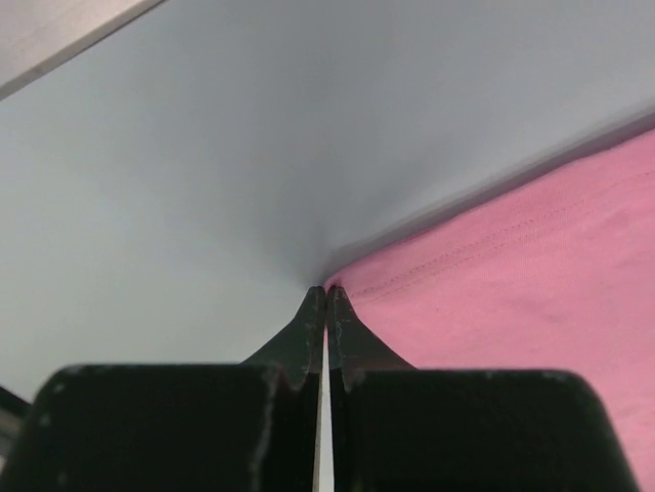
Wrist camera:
Range to the pink cloth at pixel (512,267) (centimetres)? Leave out the unit.
15.9
Tell me the distance from the camera to pixel (231,156). Report lengths in centimetres. Leave out the unit.
12.3
For pixel (595,364) and pixel (616,215), which is farther from the camera?
pixel (595,364)
